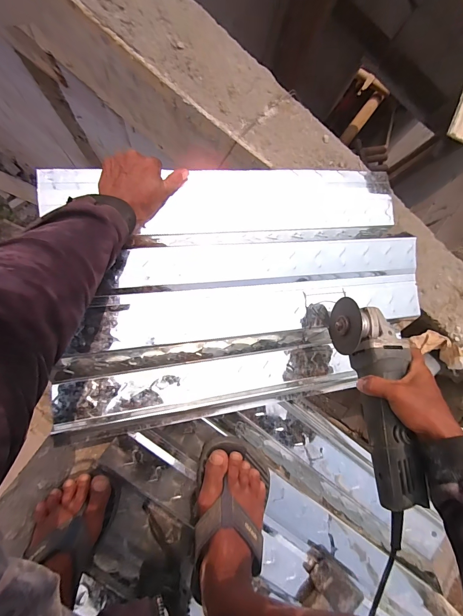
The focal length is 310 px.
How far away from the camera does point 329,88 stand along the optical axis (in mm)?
2044

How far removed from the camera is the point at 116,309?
0.415 metres

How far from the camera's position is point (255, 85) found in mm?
537

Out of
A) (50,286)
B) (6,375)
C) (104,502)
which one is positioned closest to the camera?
(6,375)

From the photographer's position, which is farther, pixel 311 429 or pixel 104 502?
pixel 311 429

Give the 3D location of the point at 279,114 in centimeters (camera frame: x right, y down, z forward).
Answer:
(8.6, -34.7, 54.9)

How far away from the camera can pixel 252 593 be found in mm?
345

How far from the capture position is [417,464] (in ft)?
1.227

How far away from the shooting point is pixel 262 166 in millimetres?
551

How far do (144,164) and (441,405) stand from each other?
500 mm

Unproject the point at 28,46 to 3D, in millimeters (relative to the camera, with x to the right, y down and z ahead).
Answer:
(-478, -617, 719)

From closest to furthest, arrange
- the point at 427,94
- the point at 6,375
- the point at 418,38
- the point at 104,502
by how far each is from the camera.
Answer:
1. the point at 6,375
2. the point at 104,502
3. the point at 418,38
4. the point at 427,94

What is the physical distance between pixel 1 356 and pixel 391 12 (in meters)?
2.283

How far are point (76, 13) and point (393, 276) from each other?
2.282ft

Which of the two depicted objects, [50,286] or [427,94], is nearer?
[50,286]

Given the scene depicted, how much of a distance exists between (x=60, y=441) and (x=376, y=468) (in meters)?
0.421

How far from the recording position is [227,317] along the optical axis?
466 mm

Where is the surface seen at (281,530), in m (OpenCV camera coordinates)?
(0.078, 0.350, 0.480)

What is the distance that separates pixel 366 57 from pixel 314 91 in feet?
1.233

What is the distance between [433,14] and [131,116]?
1.728 meters

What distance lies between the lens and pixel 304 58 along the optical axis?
1.956m

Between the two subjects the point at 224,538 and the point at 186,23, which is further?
the point at 186,23

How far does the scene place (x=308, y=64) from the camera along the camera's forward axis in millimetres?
1975
